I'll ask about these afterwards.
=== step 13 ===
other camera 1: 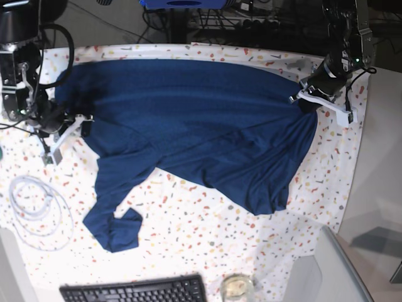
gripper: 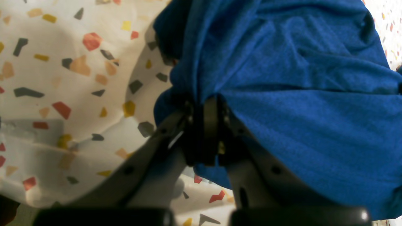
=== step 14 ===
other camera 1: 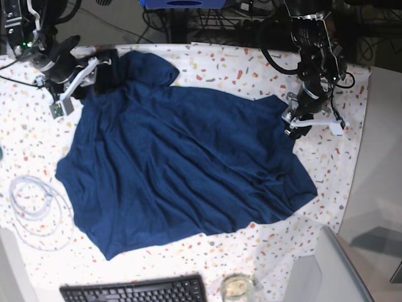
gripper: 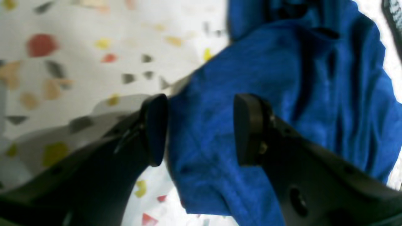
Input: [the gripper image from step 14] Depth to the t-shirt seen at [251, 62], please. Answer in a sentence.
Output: The t-shirt seen at [251, 62] has a depth from the camera of 15.6 centimetres.
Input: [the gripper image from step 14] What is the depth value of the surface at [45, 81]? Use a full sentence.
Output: The distance between the camera and the surface at [45, 81] comes out to 9.3 centimetres.
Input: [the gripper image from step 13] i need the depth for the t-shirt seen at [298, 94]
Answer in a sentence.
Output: From where the picture was taken, the t-shirt seen at [298, 94] is about 17.9 centimetres away.
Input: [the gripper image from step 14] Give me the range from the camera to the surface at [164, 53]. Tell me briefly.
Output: The surface at [164, 53] sits 12.3 centimetres from the camera.
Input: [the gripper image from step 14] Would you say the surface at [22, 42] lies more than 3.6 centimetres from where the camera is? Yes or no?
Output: yes
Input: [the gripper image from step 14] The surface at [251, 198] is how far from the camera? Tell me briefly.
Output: The surface at [251, 198] is at a depth of 16.2 centimetres.
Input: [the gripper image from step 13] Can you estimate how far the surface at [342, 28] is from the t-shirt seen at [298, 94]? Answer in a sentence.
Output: Measured point to point, the t-shirt seen at [298, 94] and the surface at [342, 28] are 11.1 centimetres apart.
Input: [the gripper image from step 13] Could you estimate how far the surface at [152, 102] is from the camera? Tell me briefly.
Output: The depth of the surface at [152, 102] is 15.7 centimetres.
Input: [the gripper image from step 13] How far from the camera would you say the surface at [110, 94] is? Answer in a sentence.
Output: The distance between the lens and the surface at [110, 94] is 14.6 centimetres.
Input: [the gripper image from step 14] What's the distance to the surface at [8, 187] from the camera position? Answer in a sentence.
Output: From the lens, the surface at [8, 187] is about 8.8 centimetres away.
